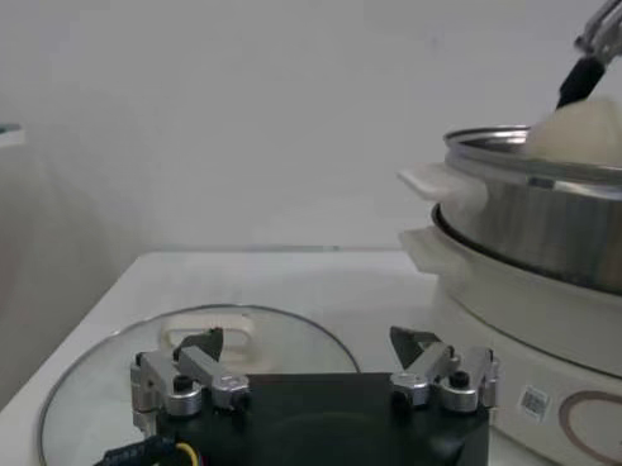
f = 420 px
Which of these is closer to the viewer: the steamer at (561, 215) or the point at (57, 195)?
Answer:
Looks like the steamer at (561, 215).
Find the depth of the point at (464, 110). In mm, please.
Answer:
644 mm.
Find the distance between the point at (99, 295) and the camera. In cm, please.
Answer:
Approximately 72.6 cm.
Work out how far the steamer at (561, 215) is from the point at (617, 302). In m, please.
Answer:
Close to 0.057 m.
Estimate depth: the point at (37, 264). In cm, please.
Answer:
70.2 cm, roughly.
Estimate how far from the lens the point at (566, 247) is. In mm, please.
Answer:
Depth: 259 mm.
